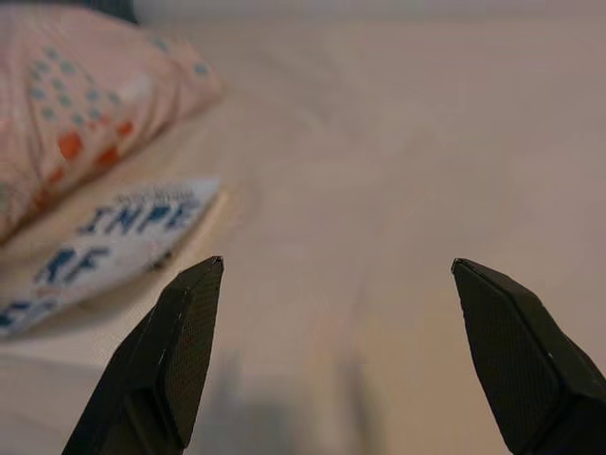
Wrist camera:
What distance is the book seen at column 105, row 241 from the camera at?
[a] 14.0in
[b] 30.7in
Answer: a
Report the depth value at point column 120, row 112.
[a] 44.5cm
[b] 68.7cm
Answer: a
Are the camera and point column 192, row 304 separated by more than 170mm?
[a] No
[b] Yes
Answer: a
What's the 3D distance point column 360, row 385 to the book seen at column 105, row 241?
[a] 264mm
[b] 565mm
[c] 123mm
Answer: a
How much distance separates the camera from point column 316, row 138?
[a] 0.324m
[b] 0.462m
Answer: b
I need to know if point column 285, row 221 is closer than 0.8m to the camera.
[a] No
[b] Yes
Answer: b
